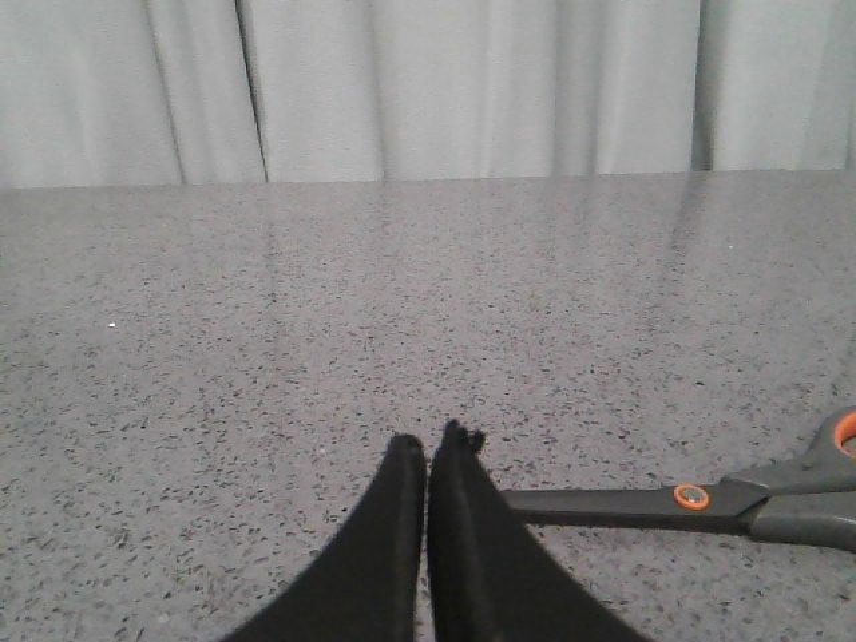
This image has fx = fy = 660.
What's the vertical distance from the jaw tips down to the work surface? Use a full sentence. To bring its tips level with the work surface, the hand must descend 0.081 meters.
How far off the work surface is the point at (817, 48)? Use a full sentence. Relative to the work surface, the height of the point at (817, 48) is 0.108 meters.
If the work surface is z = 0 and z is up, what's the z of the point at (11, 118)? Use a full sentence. Measured up from the work surface, the point at (11, 118) is at 0.063 meters.
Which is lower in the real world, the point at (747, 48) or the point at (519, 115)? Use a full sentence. The one that's lower is the point at (519, 115).
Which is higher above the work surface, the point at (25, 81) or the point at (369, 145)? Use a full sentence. The one that's higher is the point at (25, 81).
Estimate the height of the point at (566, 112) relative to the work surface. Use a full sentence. The point at (566, 112) is 0.055 meters above the work surface.
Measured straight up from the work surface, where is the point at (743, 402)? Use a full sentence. The point at (743, 402) is 0.000 meters above the work surface.
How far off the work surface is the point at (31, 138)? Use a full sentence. The point at (31, 138) is 0.047 meters above the work surface.
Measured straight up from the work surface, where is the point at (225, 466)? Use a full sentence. Relative to the work surface, the height of the point at (225, 466) is 0.000 meters.
